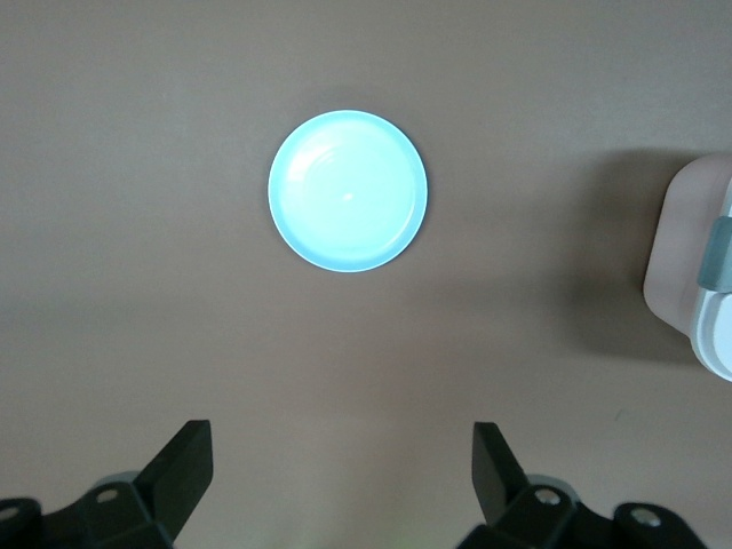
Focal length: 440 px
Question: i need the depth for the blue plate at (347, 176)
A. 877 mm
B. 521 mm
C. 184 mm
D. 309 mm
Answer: B

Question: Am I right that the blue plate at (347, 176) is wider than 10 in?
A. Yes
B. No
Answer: B

